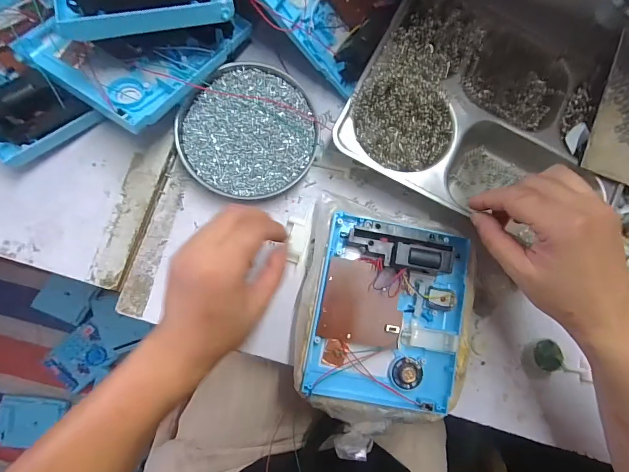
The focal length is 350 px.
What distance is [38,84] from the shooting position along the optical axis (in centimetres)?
32.0

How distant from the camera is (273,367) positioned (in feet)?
1.265

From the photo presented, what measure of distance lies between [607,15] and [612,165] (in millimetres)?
170

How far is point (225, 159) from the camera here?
359 mm

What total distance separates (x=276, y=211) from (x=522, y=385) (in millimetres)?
313

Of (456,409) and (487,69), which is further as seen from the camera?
(487,69)

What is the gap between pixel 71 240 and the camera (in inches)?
13.63

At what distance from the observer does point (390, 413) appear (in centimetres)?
29.4

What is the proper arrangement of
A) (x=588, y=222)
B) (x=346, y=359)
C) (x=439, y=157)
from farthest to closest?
(x=439, y=157), (x=346, y=359), (x=588, y=222)

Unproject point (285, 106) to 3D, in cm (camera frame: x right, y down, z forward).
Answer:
(-2.8, -12.9, 36.2)

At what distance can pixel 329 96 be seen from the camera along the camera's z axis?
15.13 inches

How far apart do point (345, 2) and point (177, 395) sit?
15.33 inches

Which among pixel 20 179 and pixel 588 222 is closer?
pixel 588 222

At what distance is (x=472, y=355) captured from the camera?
1.124ft

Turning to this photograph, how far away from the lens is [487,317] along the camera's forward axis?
0.345m

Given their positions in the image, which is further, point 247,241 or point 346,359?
point 346,359

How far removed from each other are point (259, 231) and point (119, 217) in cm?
17.2

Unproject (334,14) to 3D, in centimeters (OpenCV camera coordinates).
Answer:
(2.1, -22.0, 36.1)

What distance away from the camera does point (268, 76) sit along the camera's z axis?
14.38 inches

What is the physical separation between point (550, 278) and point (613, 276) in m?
0.036

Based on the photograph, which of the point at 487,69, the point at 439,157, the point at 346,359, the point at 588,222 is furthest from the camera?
the point at 487,69

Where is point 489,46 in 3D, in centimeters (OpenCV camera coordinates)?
(18.1, -19.5, 36.1)

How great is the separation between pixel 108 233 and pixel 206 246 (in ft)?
0.506
